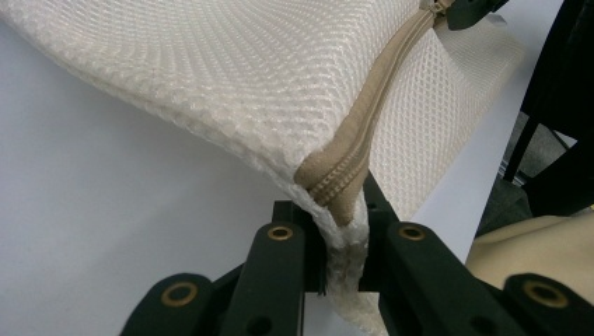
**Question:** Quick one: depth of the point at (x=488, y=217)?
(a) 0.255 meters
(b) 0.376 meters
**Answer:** a

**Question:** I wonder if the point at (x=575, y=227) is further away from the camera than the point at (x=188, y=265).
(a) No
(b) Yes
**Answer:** b

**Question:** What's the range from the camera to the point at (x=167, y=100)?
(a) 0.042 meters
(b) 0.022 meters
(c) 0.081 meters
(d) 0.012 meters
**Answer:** c

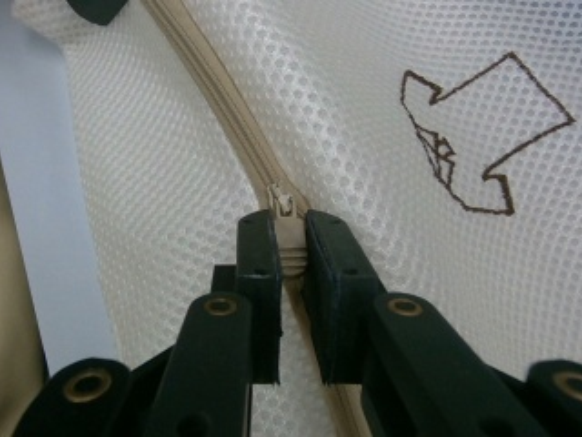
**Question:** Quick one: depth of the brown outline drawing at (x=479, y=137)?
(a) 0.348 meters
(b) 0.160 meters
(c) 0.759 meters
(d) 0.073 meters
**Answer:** b

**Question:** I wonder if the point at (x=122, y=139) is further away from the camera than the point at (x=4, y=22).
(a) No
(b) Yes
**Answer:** a

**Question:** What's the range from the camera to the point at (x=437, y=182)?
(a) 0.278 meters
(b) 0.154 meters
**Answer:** b

